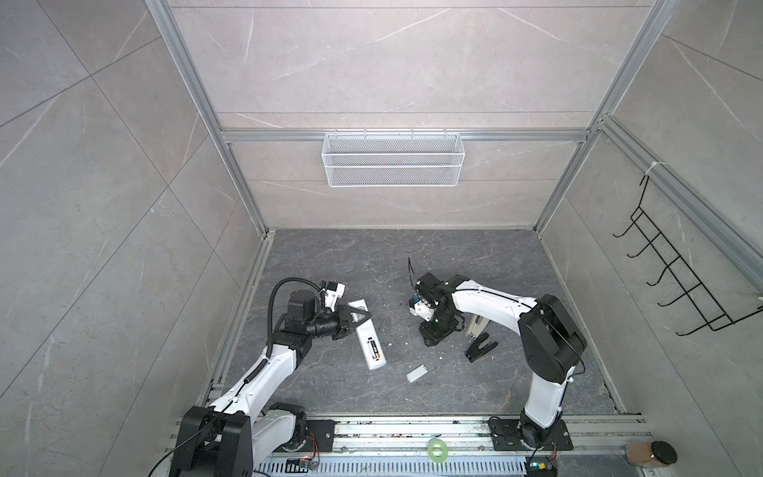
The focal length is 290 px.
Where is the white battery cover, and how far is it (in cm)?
(415, 374), 85.2 cm
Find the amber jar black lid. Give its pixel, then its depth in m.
(648, 454), 0.667 m
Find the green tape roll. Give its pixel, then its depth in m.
(437, 441), 0.748 m
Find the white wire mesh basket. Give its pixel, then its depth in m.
(375, 165), 0.952 m
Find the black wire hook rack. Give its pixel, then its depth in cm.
(694, 291), 64.5 cm
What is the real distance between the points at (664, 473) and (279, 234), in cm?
138.9
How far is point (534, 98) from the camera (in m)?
0.864
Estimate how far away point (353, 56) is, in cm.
77.2
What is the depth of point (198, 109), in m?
0.848
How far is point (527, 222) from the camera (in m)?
1.258
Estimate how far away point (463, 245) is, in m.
1.175
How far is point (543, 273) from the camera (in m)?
1.088
